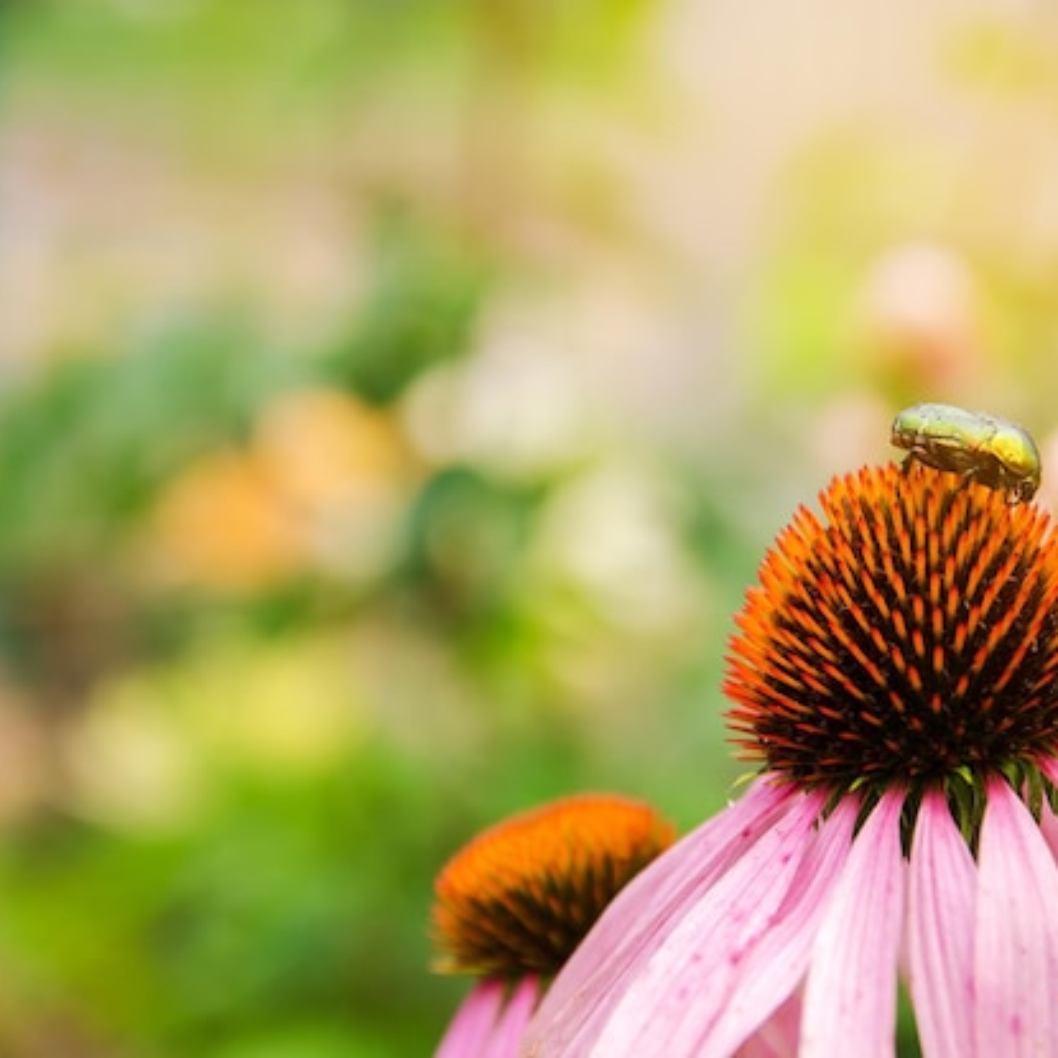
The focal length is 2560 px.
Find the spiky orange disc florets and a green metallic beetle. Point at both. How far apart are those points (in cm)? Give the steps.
Spiky orange disc florets: pixel (919, 638), depth: about 25.5 cm
Green metallic beetle: pixel (970, 447), depth: about 25.5 cm
Difference in the image plane: about 2.0 cm
Depth difference = 25.5 - 25.5 = 0.0 cm
Distance = sqrt(difference in the image plane^2 + depth difference^2) = sqrt(2.0^2 + 0.0^2) = 2.0 cm
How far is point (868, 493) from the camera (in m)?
0.270
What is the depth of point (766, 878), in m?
0.233
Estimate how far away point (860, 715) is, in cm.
24.8
